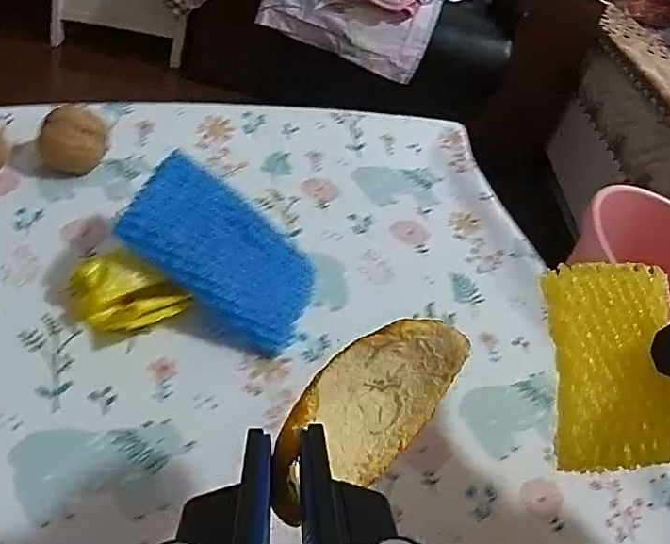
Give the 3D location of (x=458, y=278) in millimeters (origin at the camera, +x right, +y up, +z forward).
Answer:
(70, -3, 324)

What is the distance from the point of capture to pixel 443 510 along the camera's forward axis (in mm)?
215

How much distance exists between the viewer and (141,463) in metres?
0.193

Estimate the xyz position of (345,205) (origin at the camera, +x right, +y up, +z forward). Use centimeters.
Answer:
(0.6, 3.9, 34.0)

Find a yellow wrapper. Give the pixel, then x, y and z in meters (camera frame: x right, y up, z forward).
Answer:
[122, 298], at (-0.086, -0.010, 0.225)

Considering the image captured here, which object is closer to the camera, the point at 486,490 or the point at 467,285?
the point at 486,490

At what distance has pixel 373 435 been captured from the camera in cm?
14.0

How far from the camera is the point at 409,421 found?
14.7cm

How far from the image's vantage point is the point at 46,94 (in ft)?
4.042

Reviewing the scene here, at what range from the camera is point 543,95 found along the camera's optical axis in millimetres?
1318

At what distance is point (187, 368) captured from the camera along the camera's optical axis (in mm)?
230

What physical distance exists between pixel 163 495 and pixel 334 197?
206 millimetres

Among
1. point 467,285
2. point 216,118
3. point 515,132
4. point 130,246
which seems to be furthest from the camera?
point 515,132

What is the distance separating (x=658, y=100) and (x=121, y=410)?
3.625 feet

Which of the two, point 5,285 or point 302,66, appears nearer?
point 5,285

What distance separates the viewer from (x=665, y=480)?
24.7 centimetres

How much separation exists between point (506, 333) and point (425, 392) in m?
0.165

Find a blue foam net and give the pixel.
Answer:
[216,250]

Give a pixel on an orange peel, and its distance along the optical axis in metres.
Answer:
(387,406), 0.145 metres

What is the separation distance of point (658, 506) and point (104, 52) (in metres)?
1.606
